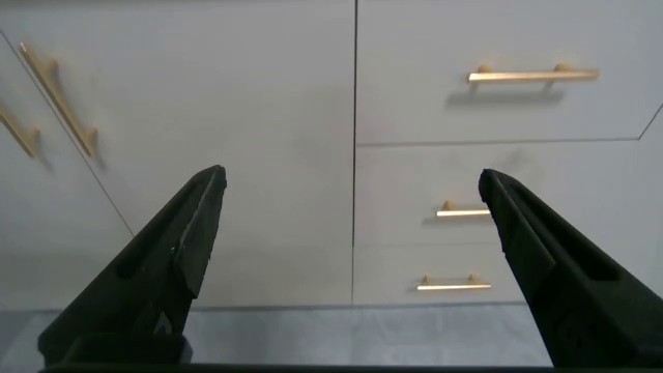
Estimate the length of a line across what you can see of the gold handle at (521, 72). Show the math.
Physical size ≈ 14.5 cm
Edges: (469, 74), (598, 71)
Size in the image = √((598 − 469)² + (74 − 71)²) = 129 px
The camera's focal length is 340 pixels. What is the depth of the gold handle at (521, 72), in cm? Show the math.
Depth = focal length × physical size / size in the image = 340 × 14.5 / 129 = 38.2 cm
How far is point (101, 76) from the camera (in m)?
0.390
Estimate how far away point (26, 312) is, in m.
0.826
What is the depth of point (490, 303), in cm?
80.8
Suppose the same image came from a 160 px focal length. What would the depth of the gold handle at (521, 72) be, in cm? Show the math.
Depth = focal length × physical size / size in the image = 160 × 14.5 / 129 = 18.0 cm
